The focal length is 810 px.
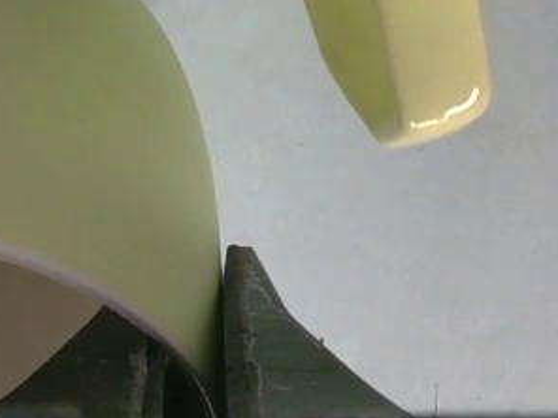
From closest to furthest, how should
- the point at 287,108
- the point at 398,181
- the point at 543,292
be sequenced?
the point at 287,108 → the point at 398,181 → the point at 543,292

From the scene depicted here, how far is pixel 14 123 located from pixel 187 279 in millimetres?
30

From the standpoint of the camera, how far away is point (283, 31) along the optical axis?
0.216 meters

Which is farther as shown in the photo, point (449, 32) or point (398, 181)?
point (398, 181)

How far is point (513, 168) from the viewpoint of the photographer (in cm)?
25.6

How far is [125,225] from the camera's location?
0.100 metres

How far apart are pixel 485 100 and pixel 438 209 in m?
0.135

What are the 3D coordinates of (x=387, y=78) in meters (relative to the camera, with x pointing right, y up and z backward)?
(0.016, 0.020, -0.121)

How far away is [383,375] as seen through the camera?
0.287 m

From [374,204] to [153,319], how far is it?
163mm

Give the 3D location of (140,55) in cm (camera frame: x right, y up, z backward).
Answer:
(-2.4, 2.6, -13.6)

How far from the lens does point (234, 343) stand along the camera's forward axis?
0.098 m

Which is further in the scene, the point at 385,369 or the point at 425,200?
the point at 385,369

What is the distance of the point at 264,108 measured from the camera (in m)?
0.226

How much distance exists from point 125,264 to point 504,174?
184mm

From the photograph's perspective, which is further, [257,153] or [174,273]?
[257,153]

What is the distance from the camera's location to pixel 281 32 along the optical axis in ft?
0.709

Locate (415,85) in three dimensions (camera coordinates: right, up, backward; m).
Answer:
(0.020, 0.018, -0.120)

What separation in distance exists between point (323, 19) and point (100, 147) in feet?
0.161

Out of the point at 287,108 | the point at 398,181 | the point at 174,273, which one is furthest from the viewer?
the point at 398,181

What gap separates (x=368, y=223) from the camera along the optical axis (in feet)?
0.832

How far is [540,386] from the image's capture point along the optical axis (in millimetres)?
308

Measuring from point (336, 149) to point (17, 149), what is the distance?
0.149 metres
